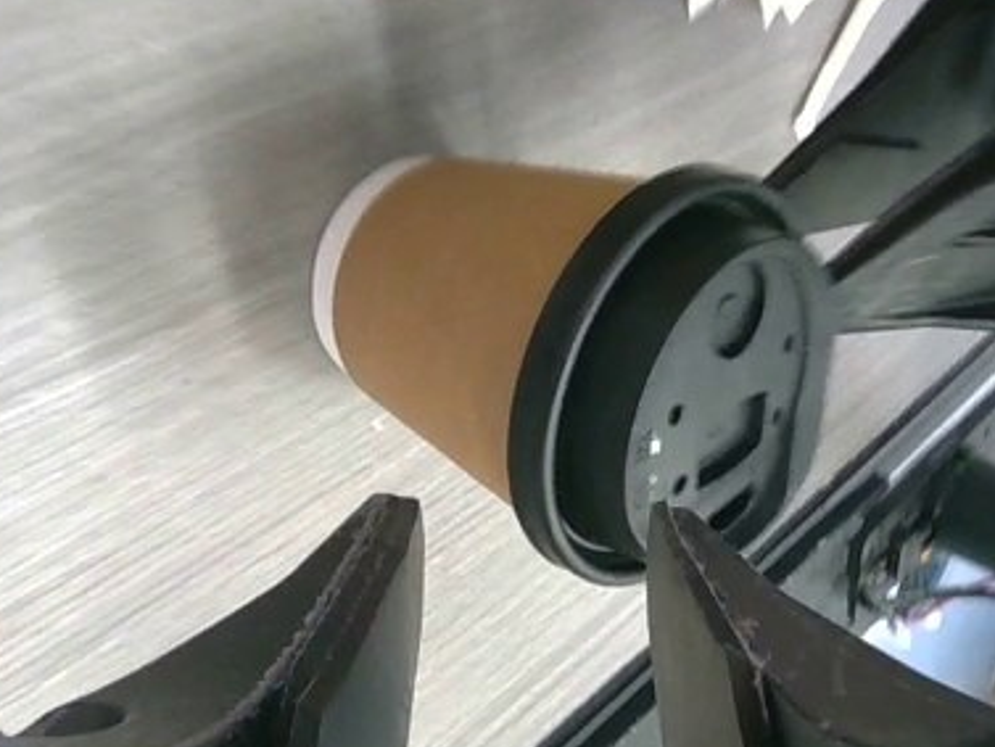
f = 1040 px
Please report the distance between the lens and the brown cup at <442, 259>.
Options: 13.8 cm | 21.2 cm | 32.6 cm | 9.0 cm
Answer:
21.2 cm
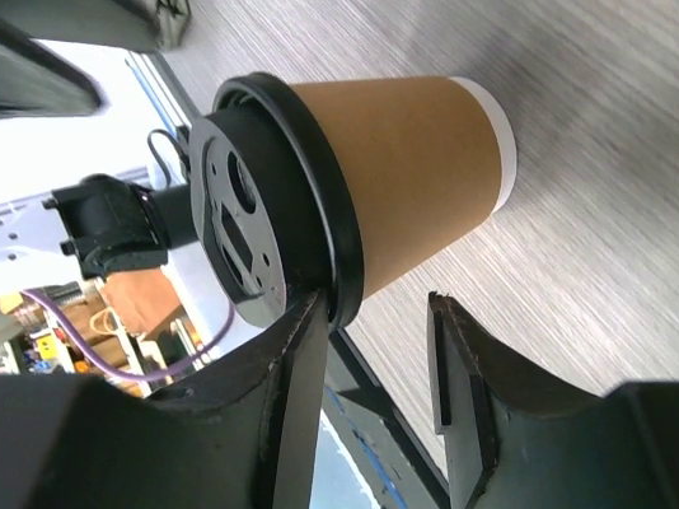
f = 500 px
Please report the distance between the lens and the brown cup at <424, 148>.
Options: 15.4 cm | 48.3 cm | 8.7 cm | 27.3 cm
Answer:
15.4 cm
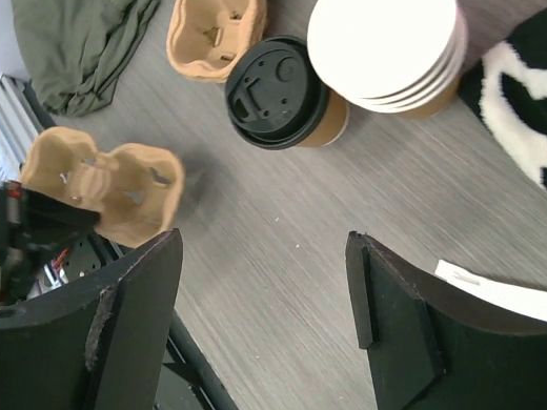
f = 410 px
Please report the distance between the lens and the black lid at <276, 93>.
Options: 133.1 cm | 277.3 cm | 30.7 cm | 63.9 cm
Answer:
30.7 cm
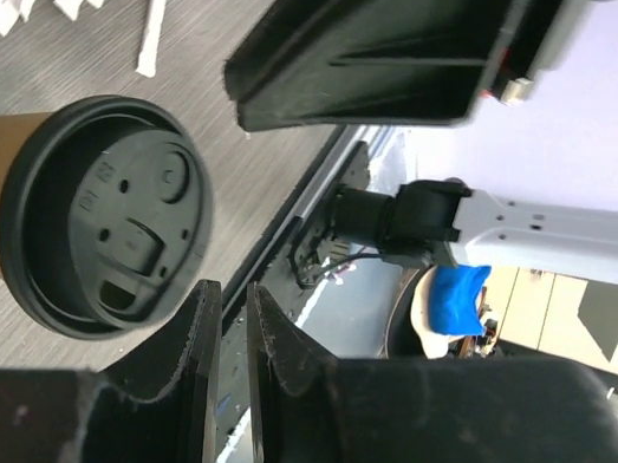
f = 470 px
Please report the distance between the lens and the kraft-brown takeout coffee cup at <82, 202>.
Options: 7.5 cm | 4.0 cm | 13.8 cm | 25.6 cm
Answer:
13.8 cm
